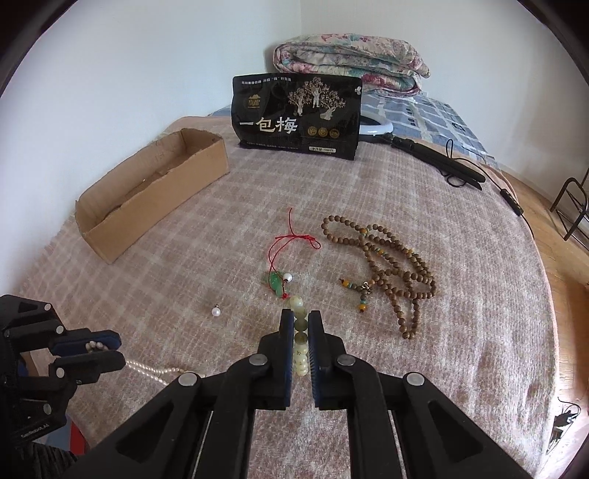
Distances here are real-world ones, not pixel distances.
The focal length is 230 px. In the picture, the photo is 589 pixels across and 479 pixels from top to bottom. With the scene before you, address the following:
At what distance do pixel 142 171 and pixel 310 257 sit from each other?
0.378 m

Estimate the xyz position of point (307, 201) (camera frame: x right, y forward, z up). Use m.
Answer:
(0.014, 0.293, 0.072)

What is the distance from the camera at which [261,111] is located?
0.345 meters

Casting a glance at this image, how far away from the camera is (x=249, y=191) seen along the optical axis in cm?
31.3

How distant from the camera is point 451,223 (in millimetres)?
264

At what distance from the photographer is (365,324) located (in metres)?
0.189

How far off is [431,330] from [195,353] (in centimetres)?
21.9

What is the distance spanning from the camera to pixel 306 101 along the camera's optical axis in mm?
317

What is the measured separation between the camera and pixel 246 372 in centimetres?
7.1

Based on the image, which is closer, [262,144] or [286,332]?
[286,332]

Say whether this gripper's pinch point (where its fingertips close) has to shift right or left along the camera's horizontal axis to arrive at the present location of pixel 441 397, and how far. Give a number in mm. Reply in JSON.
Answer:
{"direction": "right", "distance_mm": 47}

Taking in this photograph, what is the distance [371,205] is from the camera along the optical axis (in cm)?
28.5

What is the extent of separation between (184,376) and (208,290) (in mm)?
159

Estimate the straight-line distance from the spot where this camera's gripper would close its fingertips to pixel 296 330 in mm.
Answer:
9

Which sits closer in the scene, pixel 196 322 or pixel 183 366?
pixel 183 366

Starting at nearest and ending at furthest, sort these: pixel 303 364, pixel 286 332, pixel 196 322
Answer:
1. pixel 286 332
2. pixel 303 364
3. pixel 196 322

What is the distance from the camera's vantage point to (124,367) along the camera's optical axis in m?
0.161

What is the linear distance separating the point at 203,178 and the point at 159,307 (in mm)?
205

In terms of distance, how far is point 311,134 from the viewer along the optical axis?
350 mm

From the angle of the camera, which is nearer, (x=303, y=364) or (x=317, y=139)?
(x=303, y=364)

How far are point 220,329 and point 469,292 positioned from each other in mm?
264

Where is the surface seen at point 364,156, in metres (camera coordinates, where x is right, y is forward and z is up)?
(0.124, 0.373, 0.182)

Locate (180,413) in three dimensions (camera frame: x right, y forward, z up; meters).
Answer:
(-0.035, 0.049, -0.047)

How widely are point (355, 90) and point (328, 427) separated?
16.86 inches

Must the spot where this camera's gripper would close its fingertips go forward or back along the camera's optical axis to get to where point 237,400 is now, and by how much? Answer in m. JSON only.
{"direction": "back", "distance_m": 0.071}

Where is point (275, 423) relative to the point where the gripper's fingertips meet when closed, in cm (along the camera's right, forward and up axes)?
(-1.8, 1.2, -9.3)

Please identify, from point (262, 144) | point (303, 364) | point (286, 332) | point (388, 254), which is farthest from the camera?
point (262, 144)
